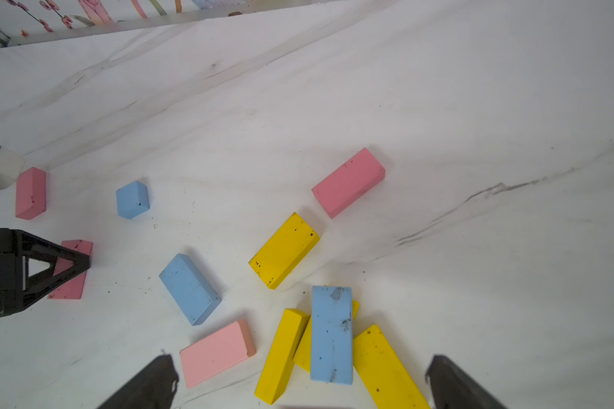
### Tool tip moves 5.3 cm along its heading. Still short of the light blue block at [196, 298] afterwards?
Yes.

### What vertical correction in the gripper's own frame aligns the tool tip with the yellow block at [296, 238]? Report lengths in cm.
Down 2.4 cm.

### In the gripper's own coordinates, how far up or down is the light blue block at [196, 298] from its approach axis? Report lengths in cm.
Down 7.4 cm.

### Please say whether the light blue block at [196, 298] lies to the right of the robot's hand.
No.

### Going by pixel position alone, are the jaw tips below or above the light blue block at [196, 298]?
Below.

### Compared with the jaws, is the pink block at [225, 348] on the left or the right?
Left.

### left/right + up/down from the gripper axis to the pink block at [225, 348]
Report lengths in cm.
Left 6.2 cm; down 9.6 cm.

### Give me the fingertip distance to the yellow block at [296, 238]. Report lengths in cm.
Around 13.9 cm.

